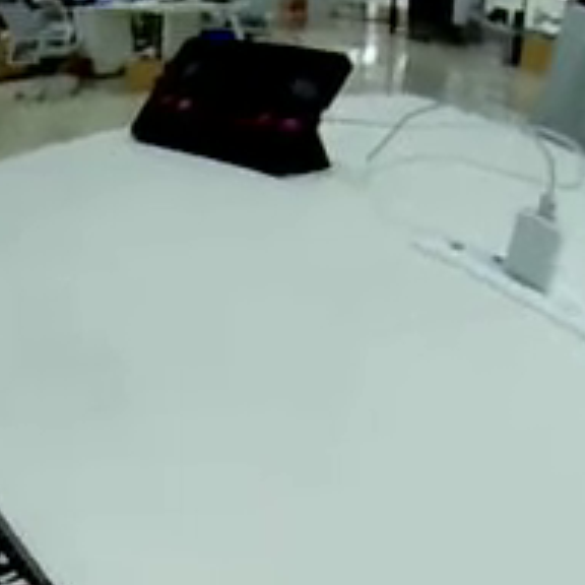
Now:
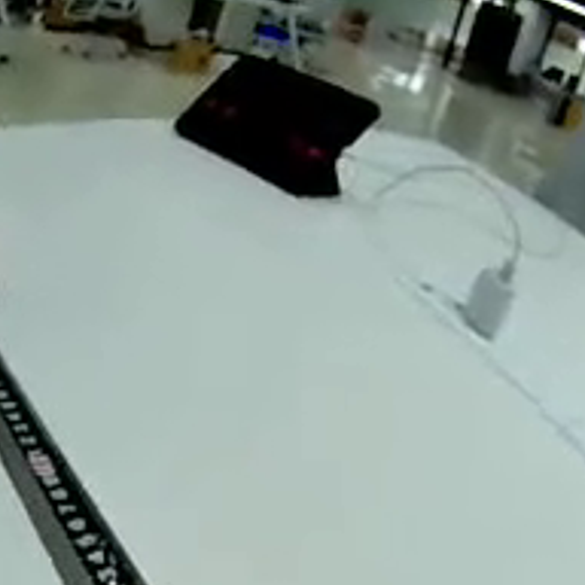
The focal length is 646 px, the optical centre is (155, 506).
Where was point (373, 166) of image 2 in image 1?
[357, 125]
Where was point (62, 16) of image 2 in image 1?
[8, 66]
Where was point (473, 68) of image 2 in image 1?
[420, 27]
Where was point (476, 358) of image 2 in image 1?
[532, 314]
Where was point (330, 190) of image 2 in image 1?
[317, 162]
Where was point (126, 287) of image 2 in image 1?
[101, 324]
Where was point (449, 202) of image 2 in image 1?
[448, 152]
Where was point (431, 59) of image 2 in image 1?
[377, 28]
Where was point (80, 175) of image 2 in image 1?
[31, 206]
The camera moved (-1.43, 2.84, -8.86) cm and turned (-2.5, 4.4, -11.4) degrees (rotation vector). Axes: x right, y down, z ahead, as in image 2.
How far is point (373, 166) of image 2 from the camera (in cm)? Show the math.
In image 1: (357, 125)
Lens distortion: too large to triangulate
Depth by eye ~ 71.6 cm
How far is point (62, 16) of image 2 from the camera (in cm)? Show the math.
In image 1: (8, 66)
Lens distortion: too large to triangulate
Depth by eye ~ 355.9 cm
